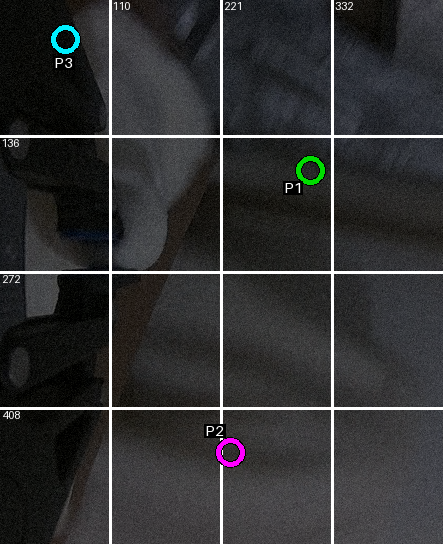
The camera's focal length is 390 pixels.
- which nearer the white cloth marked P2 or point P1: the white cloth marked P2
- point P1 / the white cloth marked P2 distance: 66.4 centimetres
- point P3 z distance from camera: 7.2 centimetres
